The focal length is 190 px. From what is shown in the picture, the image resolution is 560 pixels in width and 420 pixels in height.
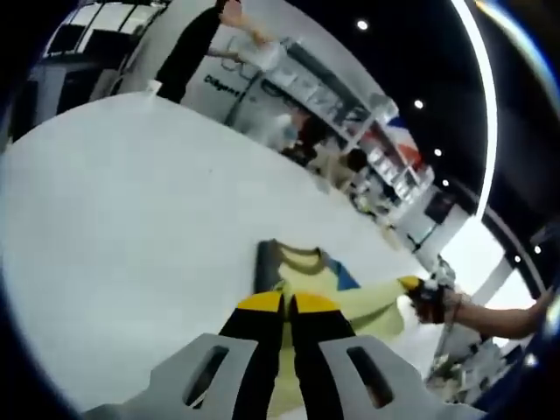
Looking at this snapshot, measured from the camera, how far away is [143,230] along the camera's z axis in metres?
0.11

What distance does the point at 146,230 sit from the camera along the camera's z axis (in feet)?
0.37

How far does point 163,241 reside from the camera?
117 millimetres

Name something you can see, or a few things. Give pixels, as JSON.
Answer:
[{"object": "white table", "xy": [114, 219]}]

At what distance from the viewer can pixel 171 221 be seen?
0.431 feet

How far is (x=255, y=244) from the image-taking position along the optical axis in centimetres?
17.5

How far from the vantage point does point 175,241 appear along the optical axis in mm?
124

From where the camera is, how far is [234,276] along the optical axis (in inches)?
5.48
